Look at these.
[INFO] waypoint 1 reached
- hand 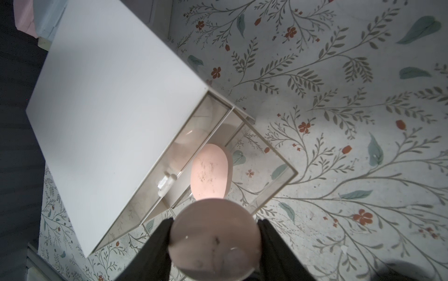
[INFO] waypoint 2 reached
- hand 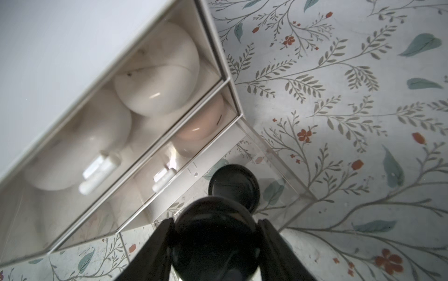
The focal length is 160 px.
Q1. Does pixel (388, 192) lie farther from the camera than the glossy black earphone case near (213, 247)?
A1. yes

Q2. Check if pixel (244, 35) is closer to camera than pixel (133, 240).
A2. no

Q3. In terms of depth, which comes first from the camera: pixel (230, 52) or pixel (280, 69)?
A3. pixel (280, 69)

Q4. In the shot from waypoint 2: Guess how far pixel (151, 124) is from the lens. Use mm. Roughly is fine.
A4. 90 millimeters

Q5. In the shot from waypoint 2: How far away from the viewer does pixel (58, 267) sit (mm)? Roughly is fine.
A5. 210 millimeters

